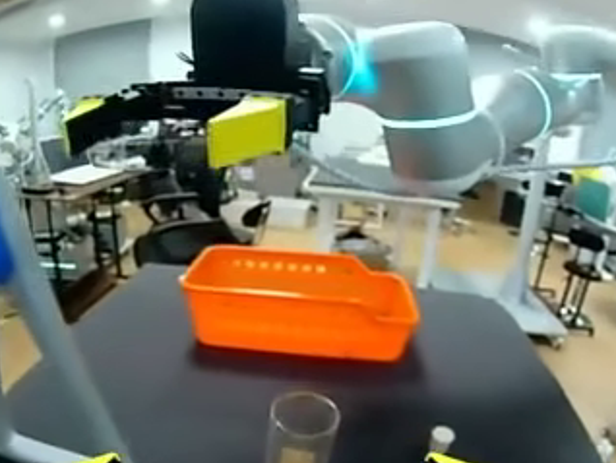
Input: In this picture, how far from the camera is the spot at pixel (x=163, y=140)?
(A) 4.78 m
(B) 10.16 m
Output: (A) 4.78 m
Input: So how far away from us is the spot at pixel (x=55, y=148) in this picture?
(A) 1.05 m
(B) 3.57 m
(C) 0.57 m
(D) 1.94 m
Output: (D) 1.94 m
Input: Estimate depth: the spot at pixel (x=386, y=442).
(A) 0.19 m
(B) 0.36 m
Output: (B) 0.36 m
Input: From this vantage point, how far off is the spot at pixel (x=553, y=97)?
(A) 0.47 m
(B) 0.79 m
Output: (A) 0.47 m
